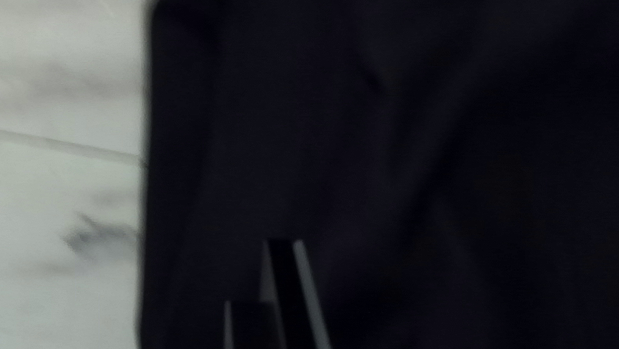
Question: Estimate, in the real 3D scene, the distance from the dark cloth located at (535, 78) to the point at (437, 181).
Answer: 1.5 in

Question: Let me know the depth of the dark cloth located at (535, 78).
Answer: I'd estimate 8.8 in.

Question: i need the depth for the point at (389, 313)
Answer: The depth is 9.4 in.

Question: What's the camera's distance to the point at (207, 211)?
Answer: Depth: 9.0 in.

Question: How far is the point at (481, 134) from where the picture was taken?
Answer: Its depth is about 9.0 in.

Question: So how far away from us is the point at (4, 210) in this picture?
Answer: About 9.1 in from the camera.

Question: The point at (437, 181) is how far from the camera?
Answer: Looks like 9.1 in.

